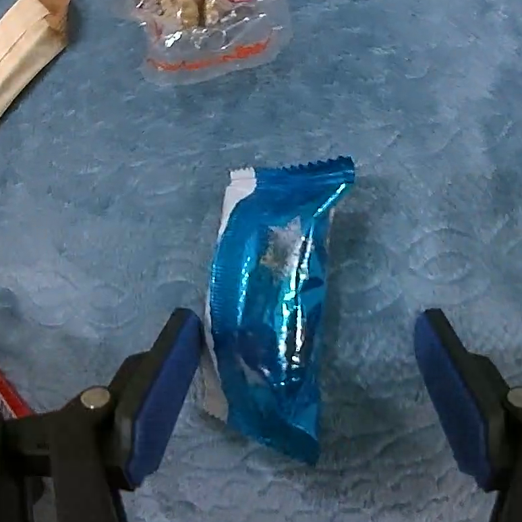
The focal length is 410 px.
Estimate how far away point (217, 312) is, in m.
0.102
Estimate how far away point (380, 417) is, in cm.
11.2
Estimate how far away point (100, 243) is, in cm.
13.4
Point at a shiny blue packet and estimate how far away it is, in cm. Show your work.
Location: (266, 283)
Opposite edges: (209, 295), (323, 309)
Size in pixels = √((323 − 209)² + (309 − 295)²) = 115 px
Real size ≈ 2.9 cm
Distance = focal length × real size ÷ size in pixels = 410 × 2.9 ÷ 115 = 10.3 cm
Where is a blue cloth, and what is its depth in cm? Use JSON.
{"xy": [439, 58], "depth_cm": 13.2}
